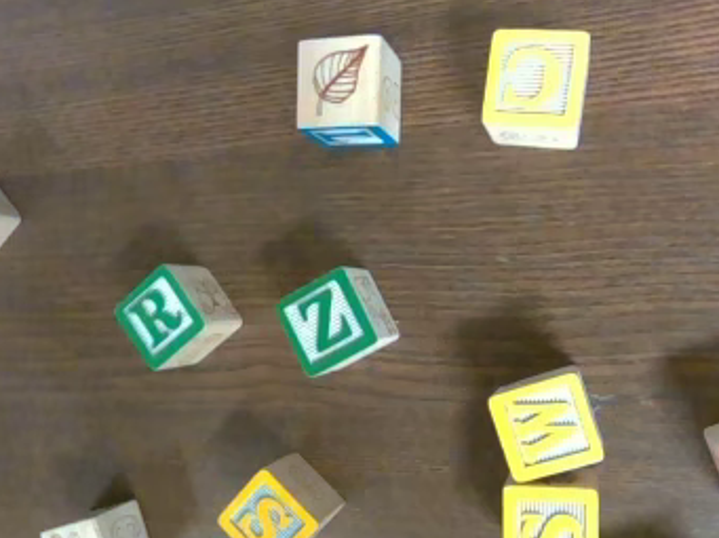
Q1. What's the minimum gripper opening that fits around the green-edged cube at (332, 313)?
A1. roughly 3.5 cm

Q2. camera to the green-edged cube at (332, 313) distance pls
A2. roughly 24.1 cm

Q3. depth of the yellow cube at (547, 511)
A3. roughly 22.4 cm

